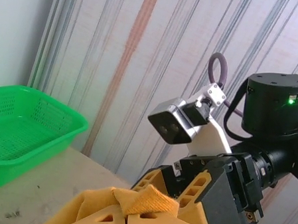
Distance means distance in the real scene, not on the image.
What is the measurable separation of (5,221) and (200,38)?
2.014ft

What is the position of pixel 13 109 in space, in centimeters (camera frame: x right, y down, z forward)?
(-41.0, -0.8, 74.5)

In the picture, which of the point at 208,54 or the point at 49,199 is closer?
the point at 49,199

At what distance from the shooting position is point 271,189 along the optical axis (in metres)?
0.716

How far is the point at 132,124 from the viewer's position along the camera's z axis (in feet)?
2.590

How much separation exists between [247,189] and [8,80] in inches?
31.98

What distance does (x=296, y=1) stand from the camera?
0.637 metres

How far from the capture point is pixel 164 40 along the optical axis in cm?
72.5

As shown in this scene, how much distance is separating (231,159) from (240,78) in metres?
0.512

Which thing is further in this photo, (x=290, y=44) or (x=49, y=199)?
(x=290, y=44)

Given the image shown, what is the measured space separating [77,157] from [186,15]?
1.626 ft

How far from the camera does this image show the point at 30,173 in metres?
0.581

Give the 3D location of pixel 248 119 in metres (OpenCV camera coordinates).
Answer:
(0.106, 0.009, 0.290)

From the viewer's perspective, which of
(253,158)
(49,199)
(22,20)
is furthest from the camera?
(22,20)

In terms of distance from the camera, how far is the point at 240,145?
11.69 inches

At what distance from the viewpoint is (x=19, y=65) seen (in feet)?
2.700

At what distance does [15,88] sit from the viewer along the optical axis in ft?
2.399

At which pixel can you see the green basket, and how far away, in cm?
(0, 132), 65.7 cm
